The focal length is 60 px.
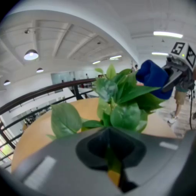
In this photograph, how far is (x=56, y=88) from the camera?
0.678 m

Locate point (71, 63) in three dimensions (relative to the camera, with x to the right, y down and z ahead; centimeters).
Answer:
(-234.5, -284.4, 436.4)

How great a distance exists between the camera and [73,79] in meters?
4.961

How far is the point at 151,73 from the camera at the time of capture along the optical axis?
10.6 centimetres

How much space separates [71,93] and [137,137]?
4.207 metres

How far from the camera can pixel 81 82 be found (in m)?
0.920

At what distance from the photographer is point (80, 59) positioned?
176.39 inches

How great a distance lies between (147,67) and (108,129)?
0.194 m

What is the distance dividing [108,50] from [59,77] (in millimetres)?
4253

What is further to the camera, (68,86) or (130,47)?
(130,47)

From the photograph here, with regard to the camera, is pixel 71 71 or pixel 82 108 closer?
pixel 82 108

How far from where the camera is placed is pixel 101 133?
77mm

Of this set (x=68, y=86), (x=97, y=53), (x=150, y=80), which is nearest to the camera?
(x=150, y=80)

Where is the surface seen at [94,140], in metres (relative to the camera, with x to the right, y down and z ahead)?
(-0.006, 0.056, 0.066)

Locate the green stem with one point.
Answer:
(113,161)

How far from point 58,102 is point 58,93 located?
4295 millimetres

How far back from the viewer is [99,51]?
3507 millimetres

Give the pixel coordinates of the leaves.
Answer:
(124,100)

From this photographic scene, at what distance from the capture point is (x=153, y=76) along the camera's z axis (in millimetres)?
102
